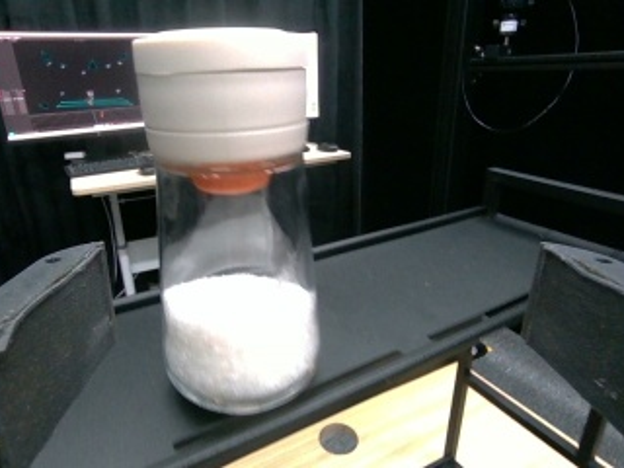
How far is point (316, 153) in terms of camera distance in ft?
5.987

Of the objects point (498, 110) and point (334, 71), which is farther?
point (334, 71)

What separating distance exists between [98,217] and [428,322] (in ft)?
6.794

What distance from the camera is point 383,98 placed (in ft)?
5.745

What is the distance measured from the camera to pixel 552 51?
1.213m

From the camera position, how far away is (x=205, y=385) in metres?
0.150

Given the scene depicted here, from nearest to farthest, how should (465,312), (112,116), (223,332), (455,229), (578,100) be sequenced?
(223,332), (465,312), (455,229), (578,100), (112,116)

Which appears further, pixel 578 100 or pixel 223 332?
pixel 578 100

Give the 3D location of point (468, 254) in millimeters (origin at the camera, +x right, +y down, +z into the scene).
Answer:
(102, 13, 286)

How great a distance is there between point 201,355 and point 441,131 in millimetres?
1417

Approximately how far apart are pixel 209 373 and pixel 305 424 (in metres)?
0.040

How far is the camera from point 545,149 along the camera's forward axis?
122.8 cm

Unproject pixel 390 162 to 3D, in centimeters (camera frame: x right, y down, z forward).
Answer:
(31.7, -29.0, 176.1)

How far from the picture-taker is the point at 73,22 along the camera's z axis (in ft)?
5.588

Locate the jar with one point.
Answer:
(238,293)

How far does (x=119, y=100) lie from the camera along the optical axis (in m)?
1.732

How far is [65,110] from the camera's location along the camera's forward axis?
1618 millimetres

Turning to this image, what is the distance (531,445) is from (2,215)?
6.776ft
